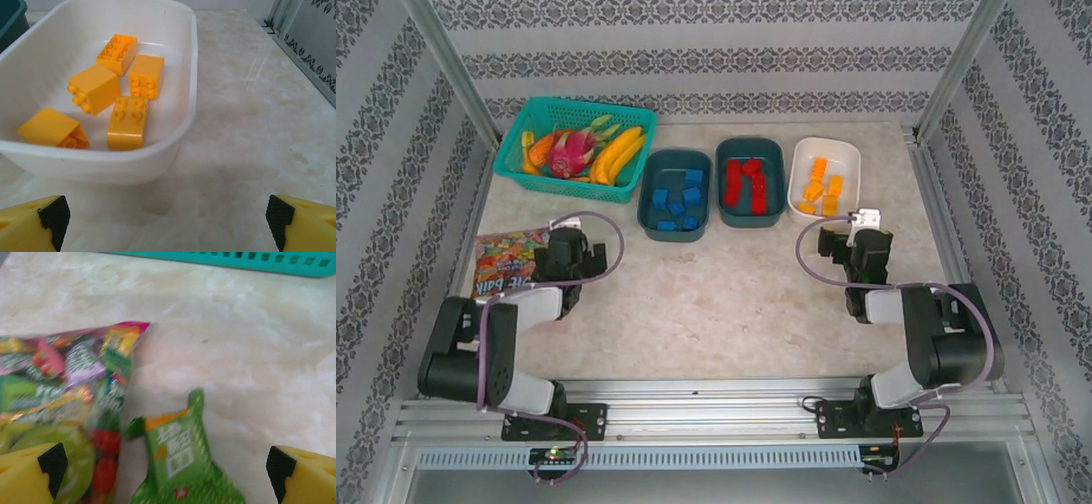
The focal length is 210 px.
In the gripper's own coordinates, how far up or down is the white container near [105, 162] from its approach axis in millimeters?
up 3 mm
Relative to the hand, does the white container near [105, 162] fall on the left or right?
left
From the tips of the fingers, how far forward along the approach axis is the white container near [105, 162] in millimeters?
30 mm
